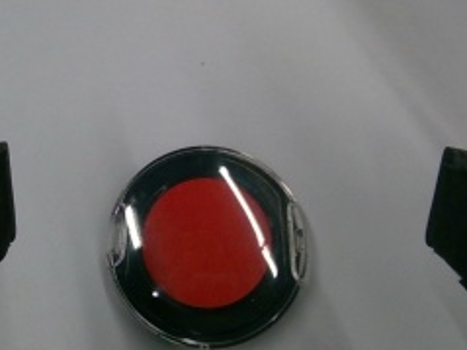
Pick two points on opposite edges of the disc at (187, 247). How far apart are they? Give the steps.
Real size: about 6.1 cm
Edges: (112, 247), (305, 247)
Apparent size = 305 - 112 = 193 px
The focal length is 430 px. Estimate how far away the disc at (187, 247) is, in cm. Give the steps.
Depth = focal length * real size / apparent size = 430 * 6.1 / 193 = 13.6 cm
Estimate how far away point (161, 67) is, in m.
0.174
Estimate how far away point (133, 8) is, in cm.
18.9
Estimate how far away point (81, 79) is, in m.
0.174
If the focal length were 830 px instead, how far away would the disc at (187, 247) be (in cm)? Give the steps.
Depth = focal length * real size / apparent size = 830 * 6.1 / 193 = 26.2 cm
